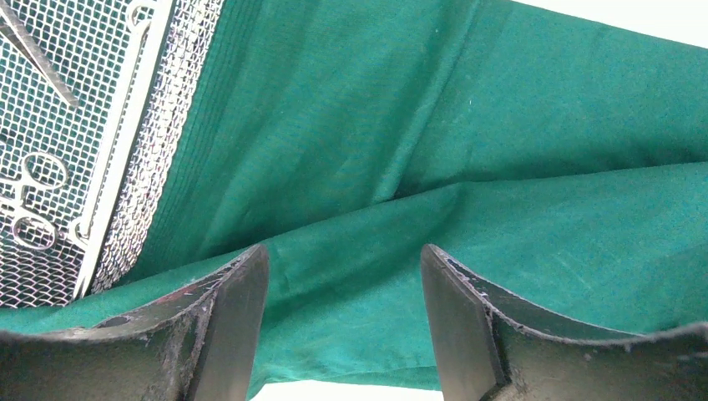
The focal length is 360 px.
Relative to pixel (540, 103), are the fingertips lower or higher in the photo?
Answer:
The fingertips are lower in the photo.
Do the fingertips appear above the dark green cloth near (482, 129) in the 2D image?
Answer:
No.
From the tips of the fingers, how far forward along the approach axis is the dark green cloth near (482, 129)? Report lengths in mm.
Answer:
Along the gripper's pointing direction, the dark green cloth lies ahead of the fingertips by 103 mm.
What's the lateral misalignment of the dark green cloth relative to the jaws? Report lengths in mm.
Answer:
The horizontal offset in the image from the tool tip to the dark green cloth is 86 mm to the right.
